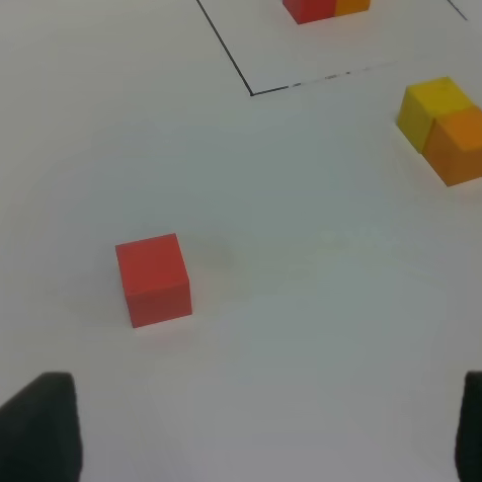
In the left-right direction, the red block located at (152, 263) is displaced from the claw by 68 mm left.
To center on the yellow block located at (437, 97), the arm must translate right.
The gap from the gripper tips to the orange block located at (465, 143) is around 380 mm.
